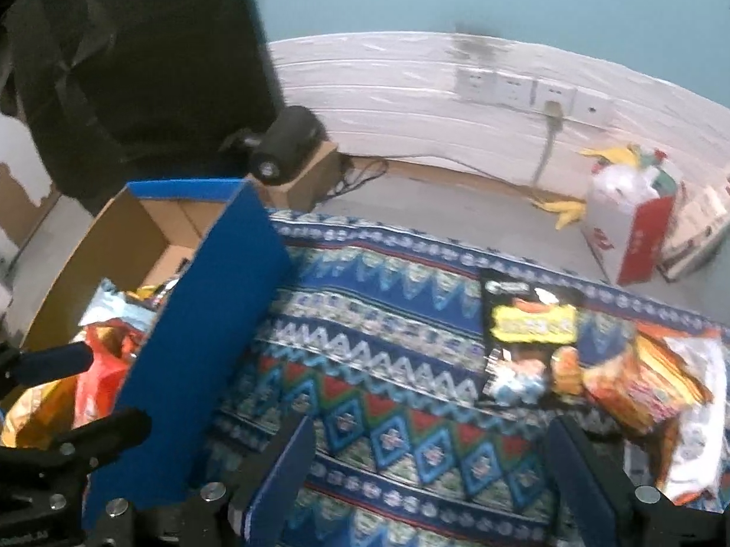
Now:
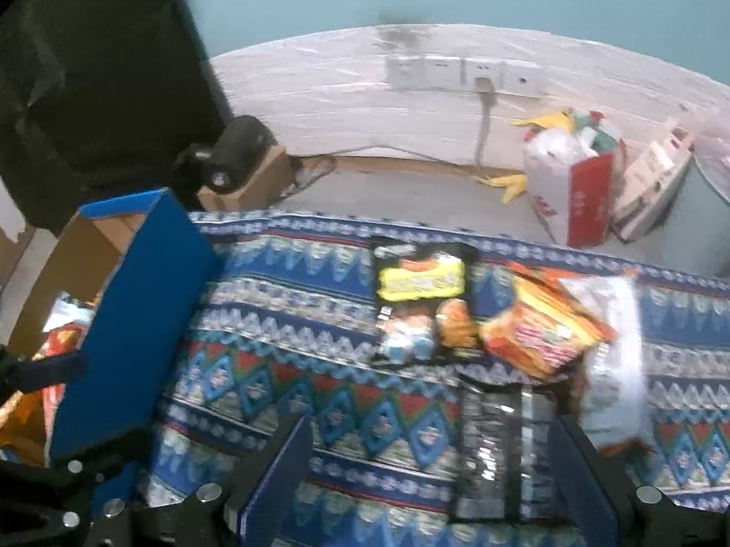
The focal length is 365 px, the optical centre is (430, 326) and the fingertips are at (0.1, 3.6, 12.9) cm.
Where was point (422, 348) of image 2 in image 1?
[531, 393]
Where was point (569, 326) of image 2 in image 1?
[676, 386]
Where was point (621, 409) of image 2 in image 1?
[703, 462]
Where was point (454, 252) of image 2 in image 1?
[567, 297]
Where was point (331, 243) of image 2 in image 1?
[432, 267]
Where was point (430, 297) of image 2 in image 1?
[544, 341]
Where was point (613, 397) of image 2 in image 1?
[699, 451]
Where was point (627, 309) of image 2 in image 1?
[719, 372]
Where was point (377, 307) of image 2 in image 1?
[487, 346]
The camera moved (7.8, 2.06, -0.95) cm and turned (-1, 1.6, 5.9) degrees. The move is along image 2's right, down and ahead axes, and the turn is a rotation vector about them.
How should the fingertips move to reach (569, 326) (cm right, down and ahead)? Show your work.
Same point in image 1: (676, 386)
Lens distortion: too large to triangulate
Estimated depth ~ 22.1 cm
Right of the camera ~ 8.8 cm
Down from the camera ~ 0.0 cm
Offset = (right, down, depth) - fingertips = (8.8, 0.0, 22.1) - (0.1, 3.6, 12.9) = (8.7, -3.6, 9.2) cm
Between the fingers? no
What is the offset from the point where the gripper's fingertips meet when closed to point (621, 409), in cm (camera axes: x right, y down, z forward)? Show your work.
Same point in image 1: (703, 462)
Lens distortion: too large to triangulate
Estimated depth ~ 21.7 cm
Right of the camera ~ 12.9 cm
Down from the camera ~ 5.6 cm
Offset = (right, down, depth) - fingertips = (12.9, 5.6, 21.7) - (0.1, 3.6, 12.9) = (12.8, 2.0, 8.8) cm
Between the fingers? no
